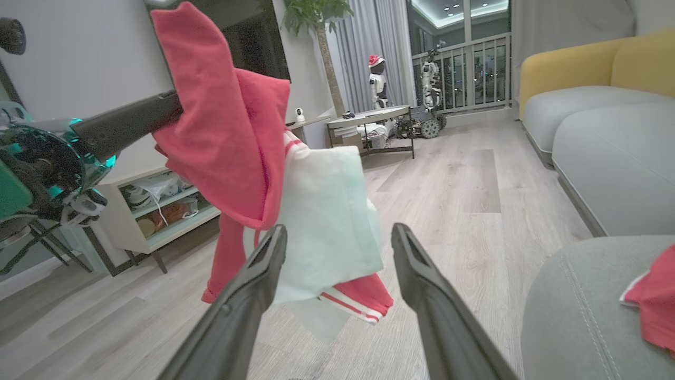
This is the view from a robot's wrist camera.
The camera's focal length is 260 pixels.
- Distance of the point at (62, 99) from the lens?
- 1.259 m
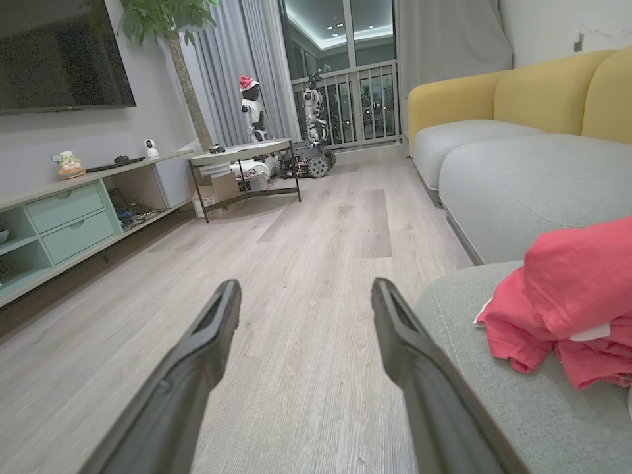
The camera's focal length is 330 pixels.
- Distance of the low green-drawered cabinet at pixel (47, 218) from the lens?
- 1.441 m
